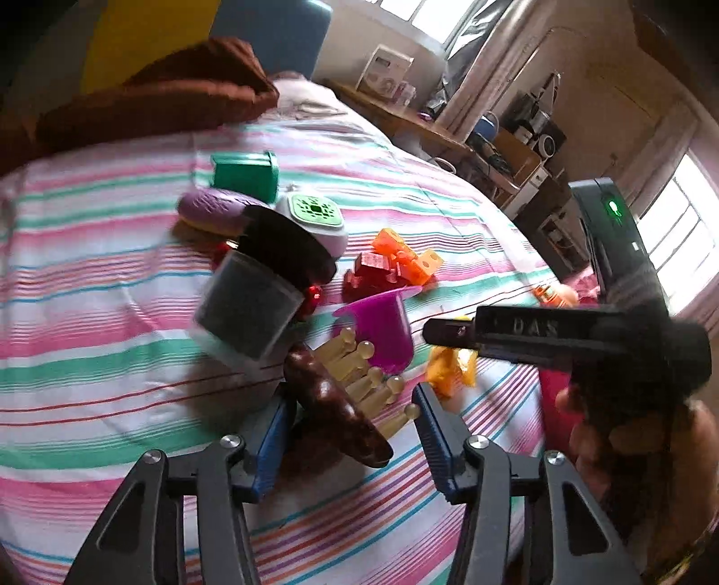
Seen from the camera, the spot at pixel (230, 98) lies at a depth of 22.9 centimetres.
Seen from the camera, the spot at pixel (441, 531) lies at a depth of 11.6 centimetres.
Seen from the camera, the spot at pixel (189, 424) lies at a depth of 10.5 centimetres.
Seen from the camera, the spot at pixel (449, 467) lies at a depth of 7.0 centimetres.
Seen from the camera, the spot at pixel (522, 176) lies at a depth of 153.7 centimetres.
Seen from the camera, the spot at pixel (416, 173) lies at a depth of 43.2 centimetres.
